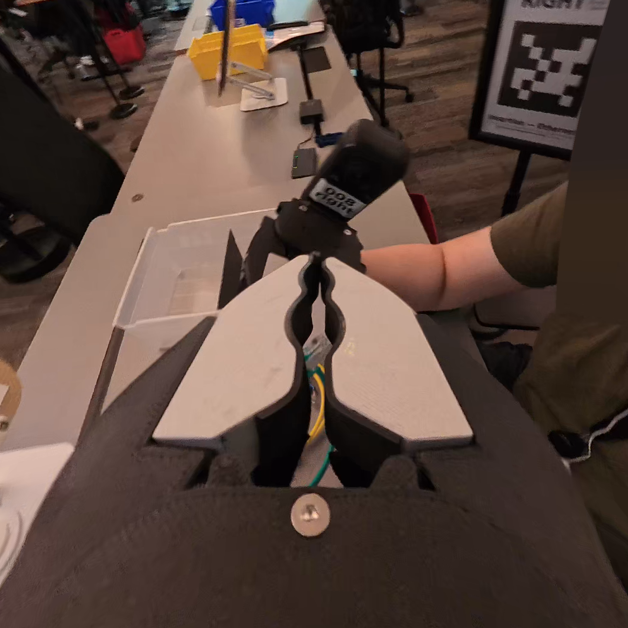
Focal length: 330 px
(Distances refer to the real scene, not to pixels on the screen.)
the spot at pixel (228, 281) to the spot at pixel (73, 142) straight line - 35.2 inches
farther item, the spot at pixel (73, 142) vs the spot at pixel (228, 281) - the spot at pixel (73, 142)
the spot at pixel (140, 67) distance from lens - 135.6 inches
